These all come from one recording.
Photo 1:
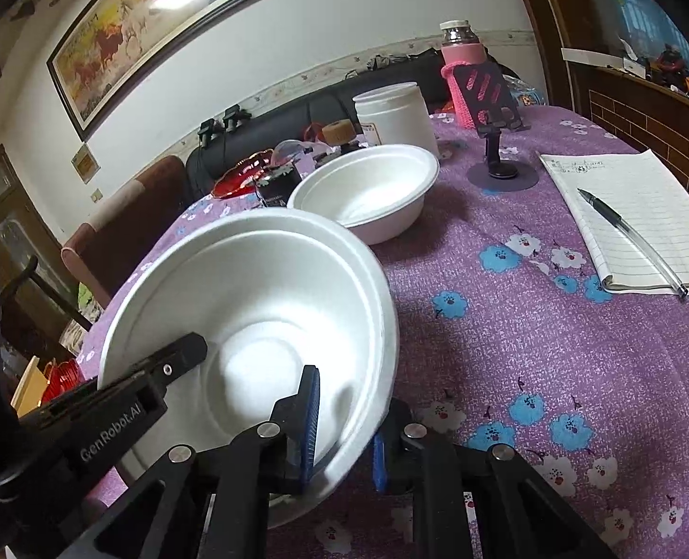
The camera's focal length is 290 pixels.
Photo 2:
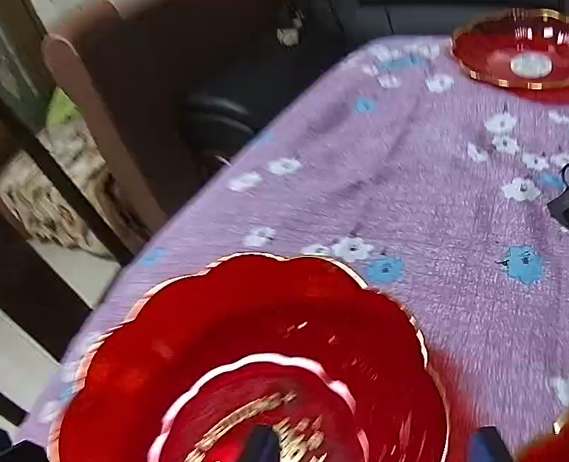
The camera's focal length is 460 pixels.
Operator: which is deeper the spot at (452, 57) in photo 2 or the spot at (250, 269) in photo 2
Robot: The spot at (452, 57) in photo 2.
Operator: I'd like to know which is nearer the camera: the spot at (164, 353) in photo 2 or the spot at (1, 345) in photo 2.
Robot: The spot at (164, 353) in photo 2.
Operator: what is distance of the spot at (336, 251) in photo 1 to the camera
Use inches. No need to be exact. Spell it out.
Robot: Five inches.
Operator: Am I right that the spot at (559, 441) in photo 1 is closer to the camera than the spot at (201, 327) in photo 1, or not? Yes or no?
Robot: Yes.
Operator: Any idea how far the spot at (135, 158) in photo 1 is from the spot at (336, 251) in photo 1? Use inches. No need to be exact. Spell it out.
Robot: Ninety inches.
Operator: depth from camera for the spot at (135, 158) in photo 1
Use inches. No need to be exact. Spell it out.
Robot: Sixty-two inches.
